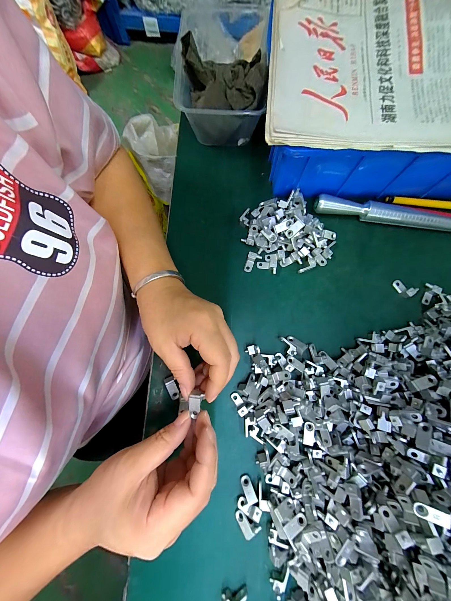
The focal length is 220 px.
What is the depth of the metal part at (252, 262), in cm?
26.5
